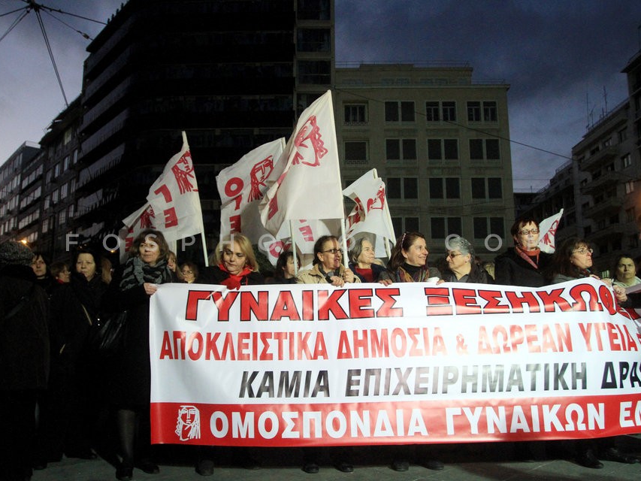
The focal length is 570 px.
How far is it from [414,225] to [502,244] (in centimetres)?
623

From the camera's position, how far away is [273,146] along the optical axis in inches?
345

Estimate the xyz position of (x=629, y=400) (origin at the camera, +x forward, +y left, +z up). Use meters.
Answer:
(4.49, -2.40, -1.24)

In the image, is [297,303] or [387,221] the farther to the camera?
[387,221]

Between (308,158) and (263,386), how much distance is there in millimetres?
2309

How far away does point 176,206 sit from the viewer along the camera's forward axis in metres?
8.48

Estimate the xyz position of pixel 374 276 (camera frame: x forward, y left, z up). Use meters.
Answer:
(5.74, -0.54, -0.37)

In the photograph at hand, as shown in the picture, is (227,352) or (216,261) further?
(216,261)

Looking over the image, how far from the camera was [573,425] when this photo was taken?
432 centimetres

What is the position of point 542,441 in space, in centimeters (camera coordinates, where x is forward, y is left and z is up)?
(487, -188, -171)

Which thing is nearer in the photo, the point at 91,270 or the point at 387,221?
the point at 91,270

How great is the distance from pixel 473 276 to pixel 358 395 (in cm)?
165

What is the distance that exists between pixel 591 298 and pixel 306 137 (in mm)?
2936

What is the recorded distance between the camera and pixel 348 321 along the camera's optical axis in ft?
14.7

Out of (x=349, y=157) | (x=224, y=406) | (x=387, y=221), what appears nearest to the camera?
(x=224, y=406)

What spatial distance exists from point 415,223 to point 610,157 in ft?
100

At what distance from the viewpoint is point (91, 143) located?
2114 inches

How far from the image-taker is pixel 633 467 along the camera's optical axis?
14.4 ft

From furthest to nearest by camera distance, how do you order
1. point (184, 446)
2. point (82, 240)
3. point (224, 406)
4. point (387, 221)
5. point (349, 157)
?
point (82, 240)
point (349, 157)
point (387, 221)
point (184, 446)
point (224, 406)

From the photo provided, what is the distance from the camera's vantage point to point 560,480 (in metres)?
4.00

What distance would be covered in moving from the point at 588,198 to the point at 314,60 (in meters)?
39.8

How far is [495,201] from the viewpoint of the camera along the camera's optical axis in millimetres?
41909

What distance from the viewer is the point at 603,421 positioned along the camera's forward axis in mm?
4374
